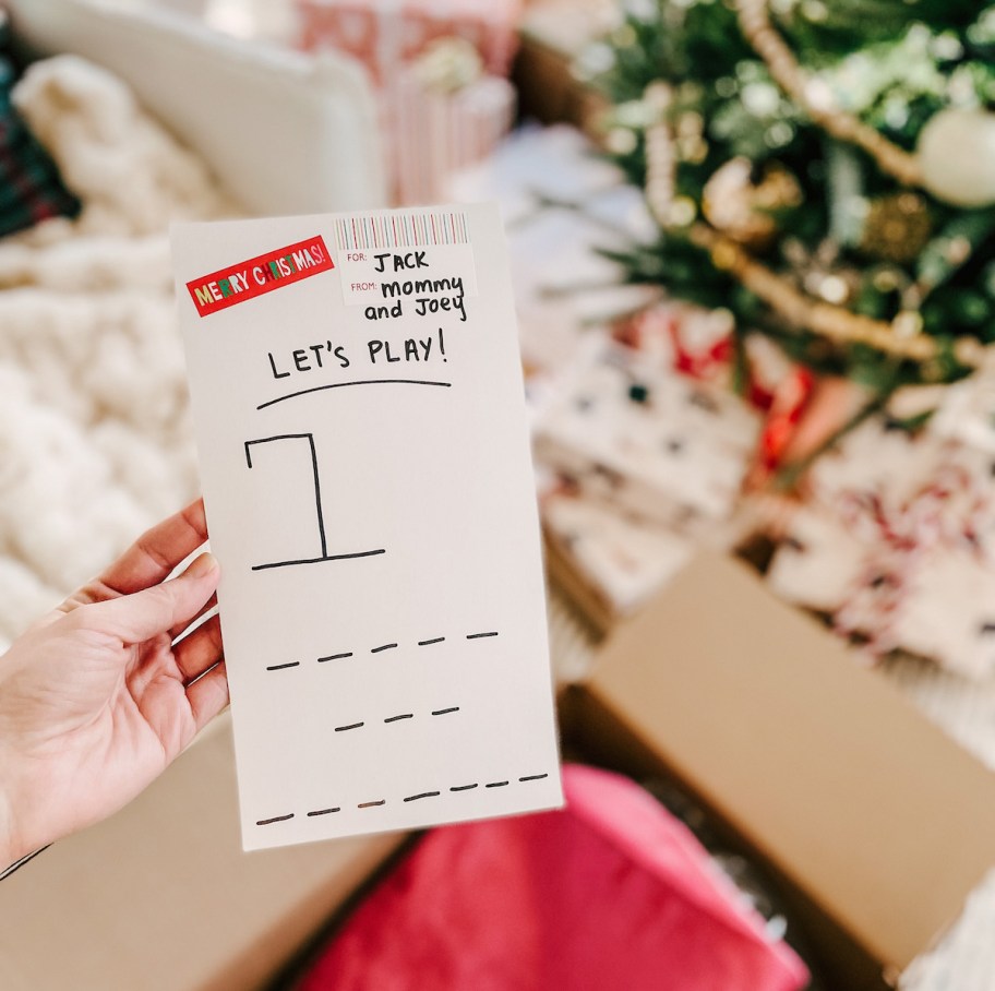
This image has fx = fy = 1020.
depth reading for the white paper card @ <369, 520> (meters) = 0.472
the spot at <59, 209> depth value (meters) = 0.726
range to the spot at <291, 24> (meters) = 0.970
